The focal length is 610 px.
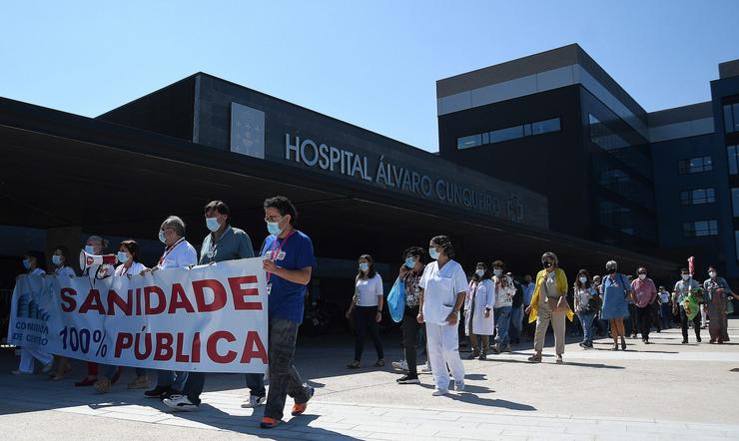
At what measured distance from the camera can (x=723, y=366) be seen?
9.64m

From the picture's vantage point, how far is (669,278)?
46.7m

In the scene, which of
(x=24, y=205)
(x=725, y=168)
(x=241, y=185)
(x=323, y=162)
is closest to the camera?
(x=241, y=185)

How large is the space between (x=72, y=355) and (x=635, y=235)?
53717 millimetres

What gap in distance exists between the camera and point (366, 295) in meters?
10.6

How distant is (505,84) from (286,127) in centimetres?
3049

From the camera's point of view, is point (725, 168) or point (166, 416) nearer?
point (166, 416)

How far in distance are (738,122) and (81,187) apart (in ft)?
170

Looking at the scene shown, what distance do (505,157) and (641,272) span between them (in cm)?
3152

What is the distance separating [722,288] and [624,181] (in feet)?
131

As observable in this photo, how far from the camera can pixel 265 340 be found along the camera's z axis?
5535 mm

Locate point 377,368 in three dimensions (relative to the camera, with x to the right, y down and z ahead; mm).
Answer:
(143, 2503, 10258)

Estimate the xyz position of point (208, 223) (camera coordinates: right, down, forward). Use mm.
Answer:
(-1683, 36, 6340)

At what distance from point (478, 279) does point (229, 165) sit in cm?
539

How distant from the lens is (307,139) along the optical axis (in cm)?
2133

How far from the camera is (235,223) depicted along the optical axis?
666 inches

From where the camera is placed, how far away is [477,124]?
47.9 meters

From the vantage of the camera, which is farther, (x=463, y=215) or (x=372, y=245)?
(x=372, y=245)

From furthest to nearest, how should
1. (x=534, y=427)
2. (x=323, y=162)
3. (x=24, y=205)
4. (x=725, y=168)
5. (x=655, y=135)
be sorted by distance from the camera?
(x=655, y=135) > (x=725, y=168) > (x=323, y=162) > (x=24, y=205) > (x=534, y=427)

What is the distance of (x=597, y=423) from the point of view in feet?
17.2

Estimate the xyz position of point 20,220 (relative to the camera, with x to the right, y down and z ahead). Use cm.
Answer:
(-951, -1, 1656)

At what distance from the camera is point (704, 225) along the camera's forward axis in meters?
59.5

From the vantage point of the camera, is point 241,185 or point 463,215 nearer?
point 241,185
